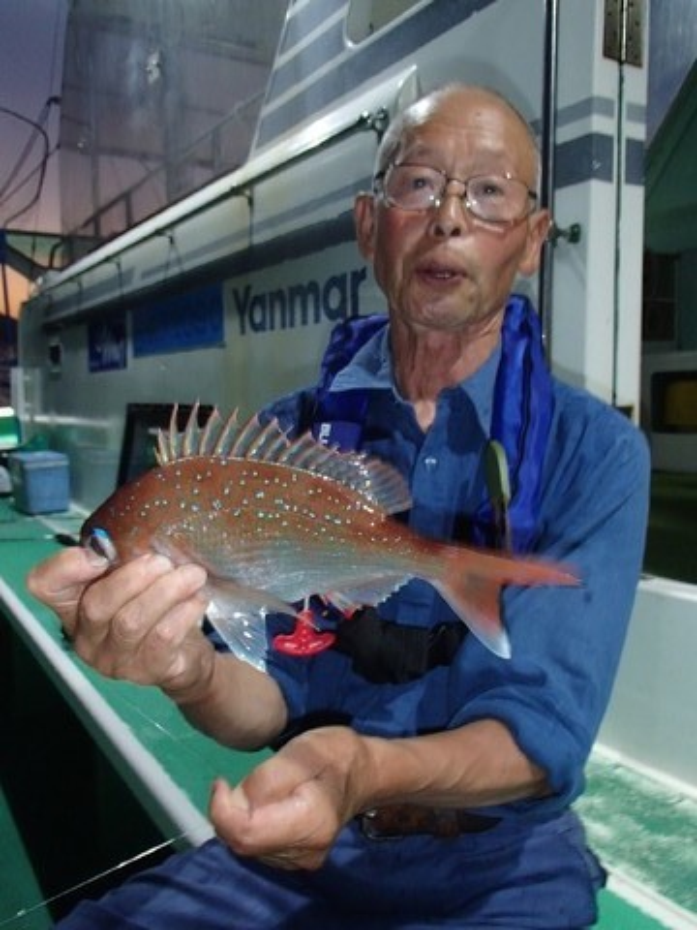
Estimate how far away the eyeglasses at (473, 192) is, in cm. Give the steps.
Endpoints: (375, 184), (535, 205)
True size ≈ 15.0 cm
Size in the image = √((535 - 375)² + (205 - 184)²) = 161 px
Focal length ≈ 750 px
Distance = focal length × true size / size in the image = 750 × 15.0 / 161 = 69.9 cm
